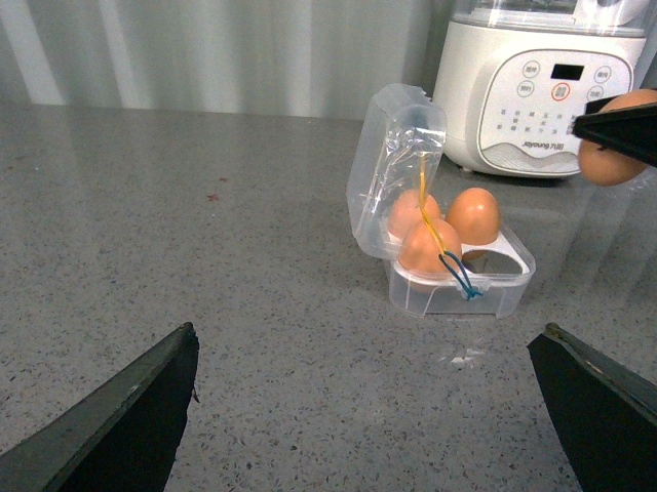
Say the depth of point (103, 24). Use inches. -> The camera is 25.4 in from point (103, 24).
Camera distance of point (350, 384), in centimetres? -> Roughly 22.7 cm.
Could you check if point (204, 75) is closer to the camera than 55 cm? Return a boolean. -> false
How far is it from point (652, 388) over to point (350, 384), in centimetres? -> Around 16.6 cm.
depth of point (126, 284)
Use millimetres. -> It's roughly 295 mm from the lens.
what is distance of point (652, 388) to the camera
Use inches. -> That's 2.9 in.
